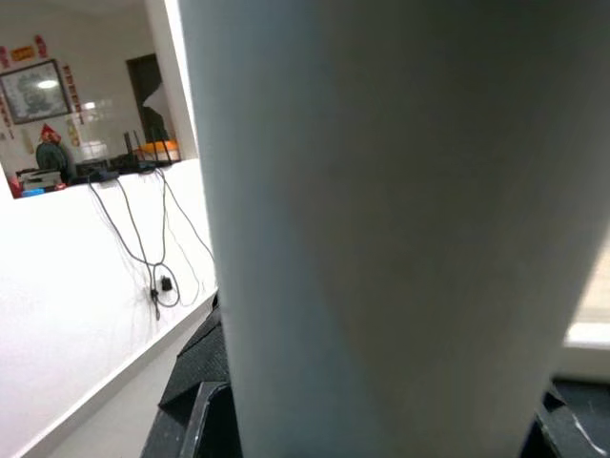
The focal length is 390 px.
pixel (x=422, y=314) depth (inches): 2.7
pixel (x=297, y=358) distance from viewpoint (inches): 3.1
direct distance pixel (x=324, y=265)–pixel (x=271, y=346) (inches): 0.9
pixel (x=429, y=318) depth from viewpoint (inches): 2.7
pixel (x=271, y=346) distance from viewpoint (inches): 3.2
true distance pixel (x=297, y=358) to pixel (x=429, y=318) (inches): 1.1
